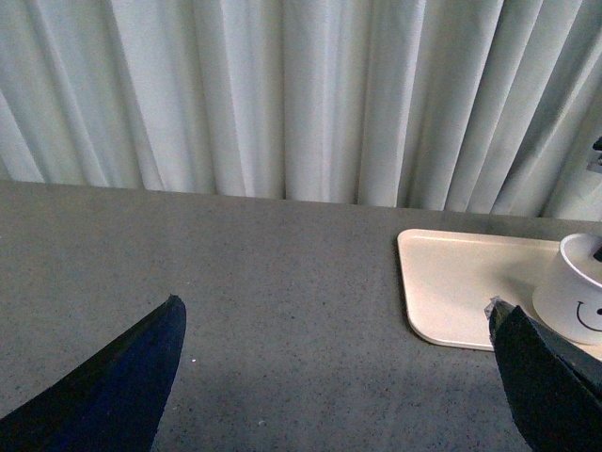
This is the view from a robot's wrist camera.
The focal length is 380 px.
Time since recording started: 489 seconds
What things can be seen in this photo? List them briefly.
Table, curtain, tray, mug-like container, black gripper fingers.

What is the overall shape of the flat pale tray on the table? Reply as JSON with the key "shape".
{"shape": "rounded rectangle"}

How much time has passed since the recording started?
489 seconds have passed since the recording started.

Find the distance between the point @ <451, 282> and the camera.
Approx. 48.7 centimeters.

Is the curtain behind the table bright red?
No, it's pale grey or white.

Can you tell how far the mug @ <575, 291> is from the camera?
Approx. 36.1 centimeters.

